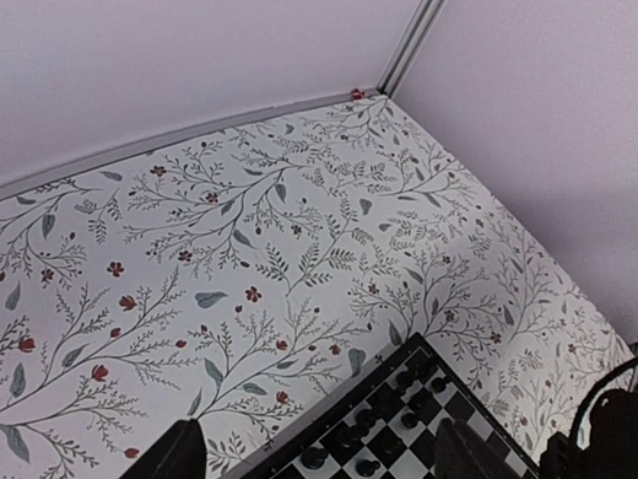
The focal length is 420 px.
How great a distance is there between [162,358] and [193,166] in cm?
24.6

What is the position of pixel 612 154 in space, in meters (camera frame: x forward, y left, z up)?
(0.564, -0.485, 0.138)

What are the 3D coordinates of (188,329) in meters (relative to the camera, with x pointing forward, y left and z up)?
(0.372, 0.122, -0.084)

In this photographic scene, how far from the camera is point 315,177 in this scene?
562mm

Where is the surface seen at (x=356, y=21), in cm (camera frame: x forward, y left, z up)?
(61.8, -6.1, 35.4)

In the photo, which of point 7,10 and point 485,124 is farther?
point 485,124

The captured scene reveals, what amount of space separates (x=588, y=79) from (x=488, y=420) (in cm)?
54.1

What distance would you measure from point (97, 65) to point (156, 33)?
75mm

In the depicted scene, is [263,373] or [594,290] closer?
[263,373]

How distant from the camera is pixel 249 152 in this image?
547 mm

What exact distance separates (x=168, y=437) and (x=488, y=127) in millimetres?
767

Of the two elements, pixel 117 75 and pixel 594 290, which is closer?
pixel 117 75

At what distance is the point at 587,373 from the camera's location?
20.34 inches

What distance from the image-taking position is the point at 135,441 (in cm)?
29.3

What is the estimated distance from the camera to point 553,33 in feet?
1.834

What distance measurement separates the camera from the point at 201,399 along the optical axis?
0.337 meters

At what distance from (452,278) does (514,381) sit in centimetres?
16.0

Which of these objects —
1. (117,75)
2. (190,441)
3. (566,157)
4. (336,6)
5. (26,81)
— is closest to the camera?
(190,441)

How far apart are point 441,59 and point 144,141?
56.3 cm

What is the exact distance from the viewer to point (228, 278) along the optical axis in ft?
1.382

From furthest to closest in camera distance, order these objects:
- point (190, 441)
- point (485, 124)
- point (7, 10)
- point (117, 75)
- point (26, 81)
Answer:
point (485, 124)
point (117, 75)
point (26, 81)
point (7, 10)
point (190, 441)

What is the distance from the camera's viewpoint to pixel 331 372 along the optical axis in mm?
396

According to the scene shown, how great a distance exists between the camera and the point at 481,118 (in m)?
0.721
